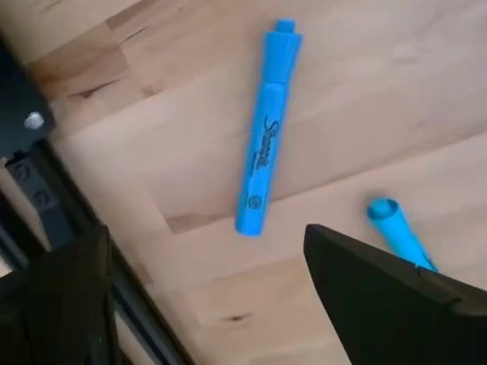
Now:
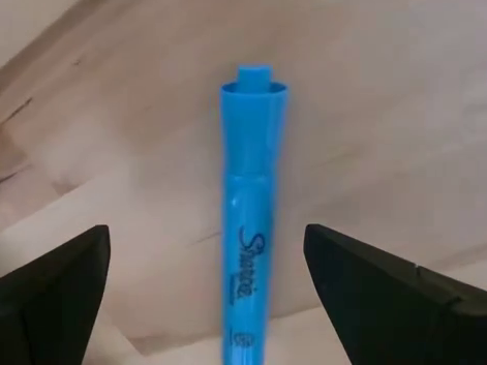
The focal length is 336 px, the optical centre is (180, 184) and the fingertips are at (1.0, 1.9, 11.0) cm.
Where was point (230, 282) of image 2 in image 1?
[253, 157]
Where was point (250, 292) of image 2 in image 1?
[265, 163]
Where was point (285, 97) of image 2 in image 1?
[302, 39]
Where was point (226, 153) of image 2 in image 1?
[260, 72]
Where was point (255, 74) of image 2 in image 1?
[287, 23]
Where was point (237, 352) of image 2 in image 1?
[249, 212]
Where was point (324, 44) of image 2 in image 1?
[323, 14]
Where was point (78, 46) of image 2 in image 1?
out of view
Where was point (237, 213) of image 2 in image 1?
[264, 108]
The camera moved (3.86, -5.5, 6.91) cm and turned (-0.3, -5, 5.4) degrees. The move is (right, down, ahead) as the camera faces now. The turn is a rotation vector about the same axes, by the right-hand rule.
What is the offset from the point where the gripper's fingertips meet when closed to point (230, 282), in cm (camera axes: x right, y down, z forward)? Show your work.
Same point in image 1: (253, 157)
Lens distortion: small
Without the rotation = (253, 157) rotated by (0.3, 5, -5.4) degrees = (281, 146)
Parallax in y = 146 − 282 = -136 px
Pixels from centre = 146 − 184 = -38 px
Depth = (focal length × move down − pixels from centre × move ahead) / parallax = (336 × (-5.5) − (-38) × 6.91) / (-136) = (-1848 − (-262.58)) / (-136) = -1585.42 / (-136) = 11.7 cm
Right of the camera = (x − centre x) × depth / focal length = (230 − 180) × 11.7 / 336 = 1.7 cm
Down from the camera = (y − centre y) × depth / focal length = (282 − 184) × 11.7 / 336 = 3.4 cm
Offset = (right, down, depth) − fingertips = (1.7, 3.4, 11.7) − (1.0, 1.9, 11.0) = (0.7, 1.5, 0.7) cm
Would closing now pinch that exact spot? maybe
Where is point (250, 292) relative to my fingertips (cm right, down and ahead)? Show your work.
Same point in image 1: (265, 163)
Lens distortion: small
Without the rotation = (265, 163) rotated by (0.3, 5, -5.4) degrees = (294, 151)
Parallax in y = 151 − 292 = -141 px
Pixels from centre = 151 − 184 = -33 px
Depth = (focal length × move down − pixels from centre × move ahead) / parallax = (336 × (-5.5) − (-33) × 6.91) / (-141) = (-1848 − (-228.03)) / (-141) = -1619.97 / (-141) = 11.5 cm
Right of the camera = (x − centre x) × depth / focal length = (250 − 180) × 11.5 / 336 = 2.4 cm
Down from the camera = (y − centre y) × depth / focal length = (292 − 184) × 11.5 / 336 = 3.7 cm
Offset = (right, down, depth) − fingertips = (2.4, 3.7, 11.5) − (1.0, 1.9, 11.0) = (1.4, 1.8, 0.5) cm
Would closing now pinch that exact spot? no
